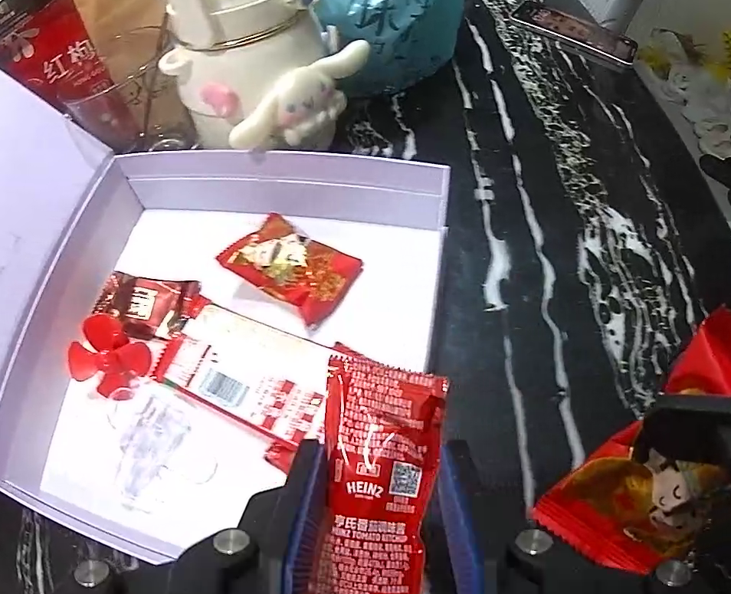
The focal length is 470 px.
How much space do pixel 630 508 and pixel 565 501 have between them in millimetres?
20

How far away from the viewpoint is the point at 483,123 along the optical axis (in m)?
0.35

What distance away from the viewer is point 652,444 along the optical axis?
0.307ft

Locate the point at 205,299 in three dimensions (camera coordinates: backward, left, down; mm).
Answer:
(-275, 97, 1)

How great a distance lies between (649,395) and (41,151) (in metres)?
0.40

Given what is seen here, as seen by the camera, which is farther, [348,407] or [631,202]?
[631,202]

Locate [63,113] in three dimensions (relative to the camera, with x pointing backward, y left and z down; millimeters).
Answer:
(-253, 204, -126)

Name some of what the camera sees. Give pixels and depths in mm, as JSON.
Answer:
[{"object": "red Heinz ketchup packet", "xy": [380, 484], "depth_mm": 116}, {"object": "black marble table", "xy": [551, 263], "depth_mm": 283}, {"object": "red snack packet", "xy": [289, 267], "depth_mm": 255}, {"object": "cream toy bottle", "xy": [253, 37], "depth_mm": 224}, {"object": "red propeller", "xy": [107, 361], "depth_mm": 237}, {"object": "dark candy", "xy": [143, 306], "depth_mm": 266}]

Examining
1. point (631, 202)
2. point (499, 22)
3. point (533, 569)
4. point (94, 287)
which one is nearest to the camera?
point (533, 569)

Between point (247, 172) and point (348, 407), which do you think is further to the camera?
point (247, 172)

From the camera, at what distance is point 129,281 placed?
10.83 inches

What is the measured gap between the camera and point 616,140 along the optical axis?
340mm

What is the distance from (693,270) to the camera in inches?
10.81

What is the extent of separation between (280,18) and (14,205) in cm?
18.8

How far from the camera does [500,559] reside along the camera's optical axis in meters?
0.07

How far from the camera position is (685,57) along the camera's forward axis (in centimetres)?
149.8

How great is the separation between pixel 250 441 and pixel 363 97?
0.29 metres

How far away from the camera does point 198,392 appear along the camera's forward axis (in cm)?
24.0
